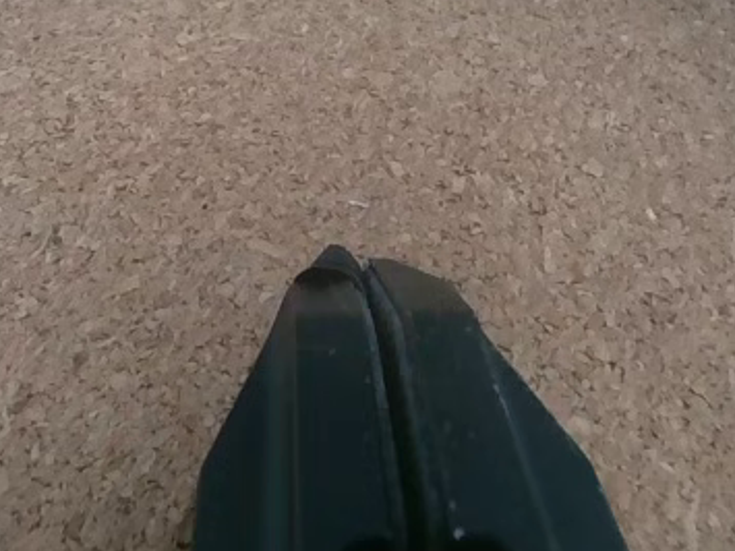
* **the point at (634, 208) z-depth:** 12.4 centimetres
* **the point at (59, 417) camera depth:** 9.4 centimetres
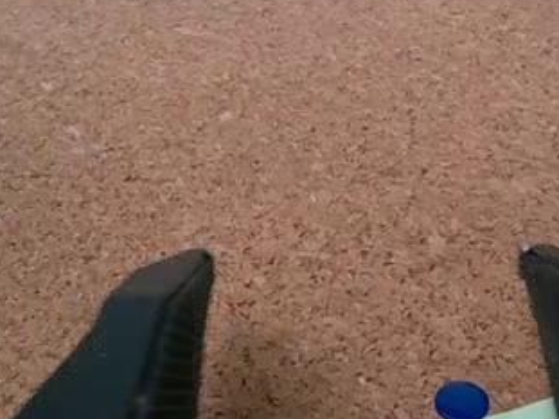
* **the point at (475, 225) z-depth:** 12.7 centimetres
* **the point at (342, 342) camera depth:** 11.1 centimetres
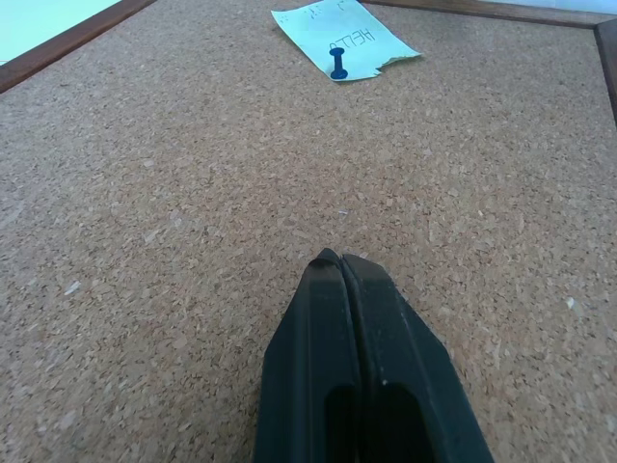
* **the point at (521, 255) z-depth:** 10.9 centimetres
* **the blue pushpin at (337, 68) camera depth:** 17.3 centimetres
